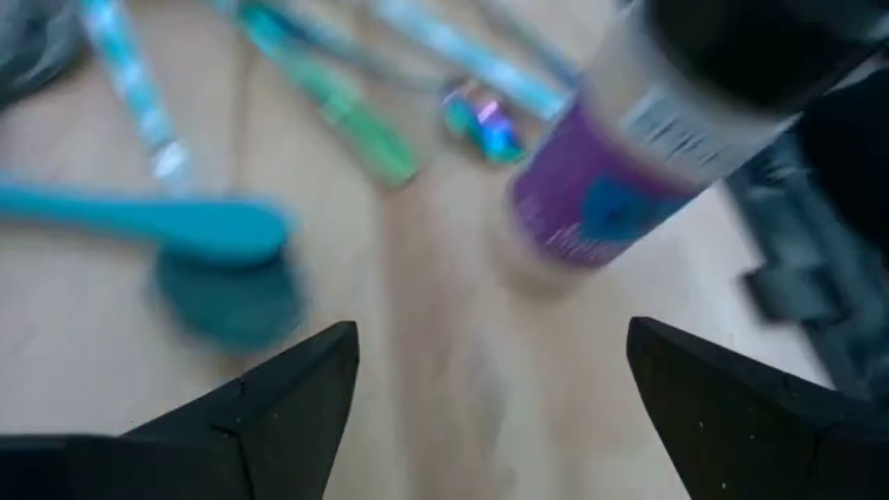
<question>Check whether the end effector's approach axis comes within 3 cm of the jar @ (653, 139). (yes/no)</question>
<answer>No.</answer>
